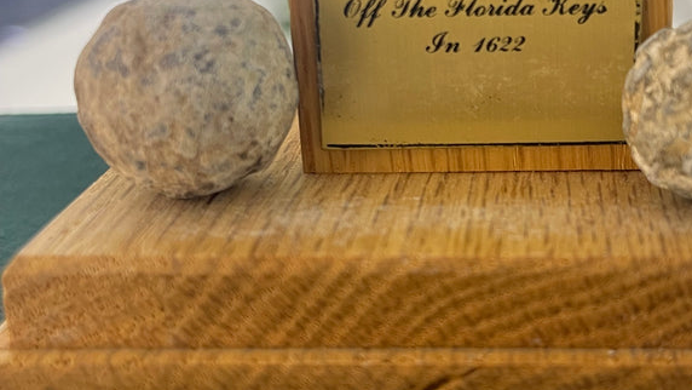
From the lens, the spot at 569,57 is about 15.0 cm away.
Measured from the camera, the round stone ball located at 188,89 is 13.5 cm away.
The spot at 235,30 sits 13.8 cm from the camera.
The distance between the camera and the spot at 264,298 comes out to 13.4 cm.
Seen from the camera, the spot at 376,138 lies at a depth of 15.1 cm.
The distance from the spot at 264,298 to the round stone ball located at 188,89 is 1.8 cm.
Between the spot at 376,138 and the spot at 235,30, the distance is 2.0 cm.
